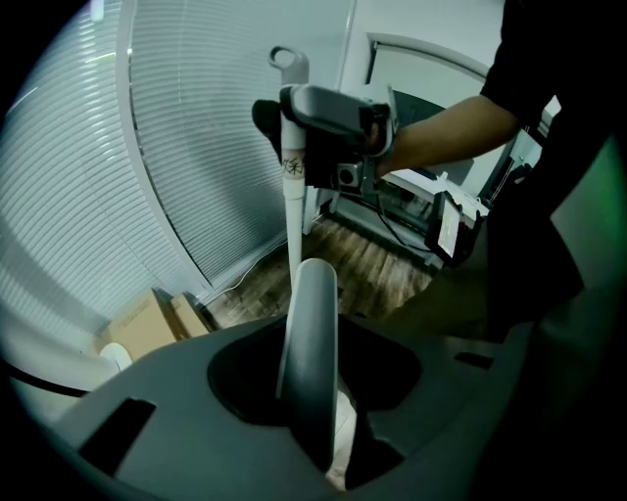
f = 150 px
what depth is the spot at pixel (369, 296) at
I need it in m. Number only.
0.957

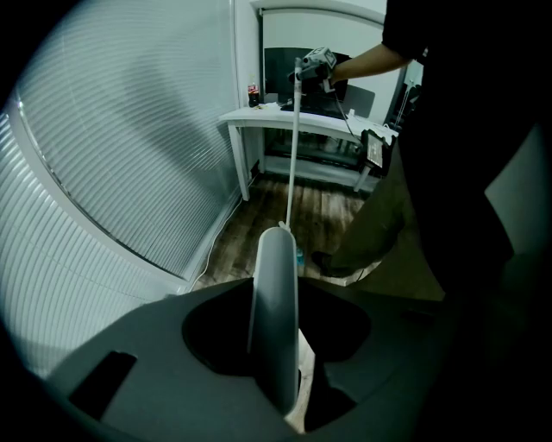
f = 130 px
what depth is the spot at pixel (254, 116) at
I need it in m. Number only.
0.601

